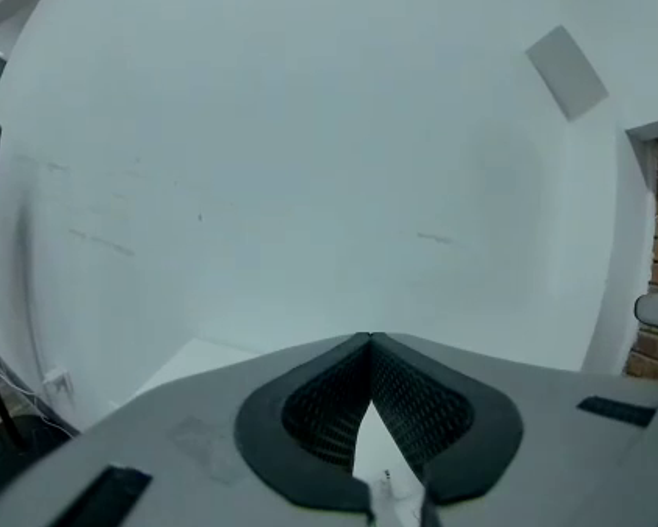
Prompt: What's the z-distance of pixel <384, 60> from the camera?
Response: 0.373 metres

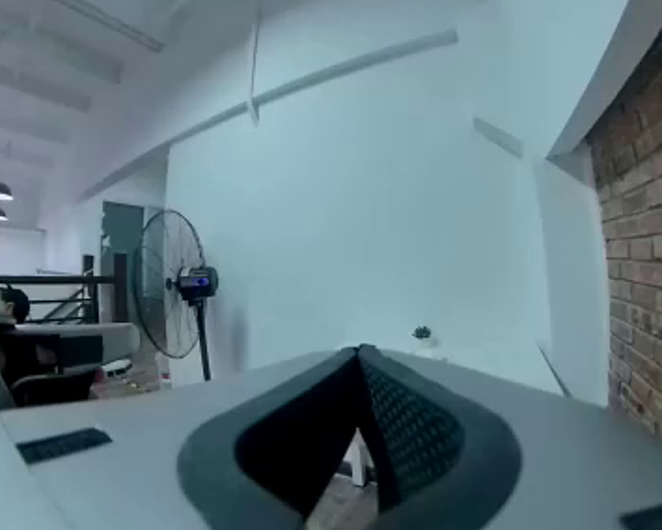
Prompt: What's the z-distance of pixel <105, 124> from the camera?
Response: 2.825 metres

